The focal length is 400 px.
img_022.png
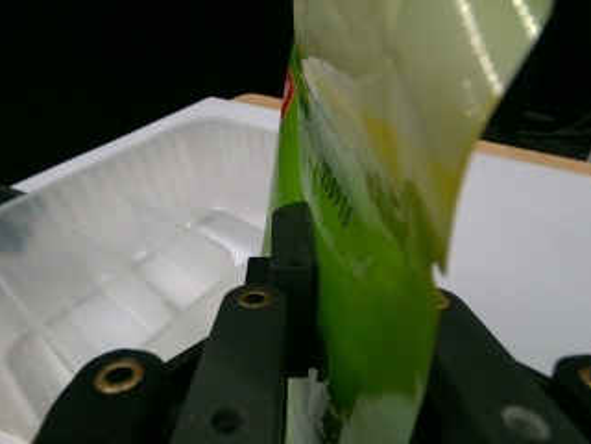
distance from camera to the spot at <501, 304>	0.270 m
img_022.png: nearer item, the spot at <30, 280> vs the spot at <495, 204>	the spot at <30, 280>
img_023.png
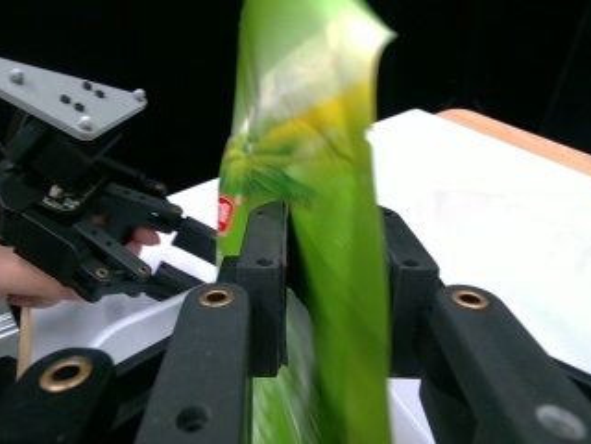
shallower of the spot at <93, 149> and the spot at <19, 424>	the spot at <19, 424>
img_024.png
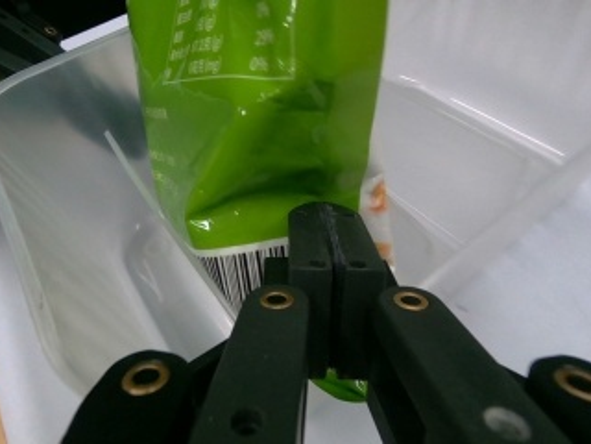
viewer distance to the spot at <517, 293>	0.170 m
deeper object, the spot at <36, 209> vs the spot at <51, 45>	the spot at <51, 45>
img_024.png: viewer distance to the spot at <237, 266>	0.105 m
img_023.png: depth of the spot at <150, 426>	0.046 m
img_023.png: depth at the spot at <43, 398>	0.053 m
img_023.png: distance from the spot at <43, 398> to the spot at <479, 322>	0.064 m
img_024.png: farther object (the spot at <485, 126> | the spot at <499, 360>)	the spot at <485, 126>
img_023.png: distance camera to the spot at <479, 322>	0.063 m
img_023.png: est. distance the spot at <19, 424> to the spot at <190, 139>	0.911 m
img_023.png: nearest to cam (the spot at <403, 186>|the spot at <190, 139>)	the spot at <403, 186>
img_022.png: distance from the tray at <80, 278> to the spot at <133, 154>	0.103 m
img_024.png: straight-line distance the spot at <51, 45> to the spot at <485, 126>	0.229 m
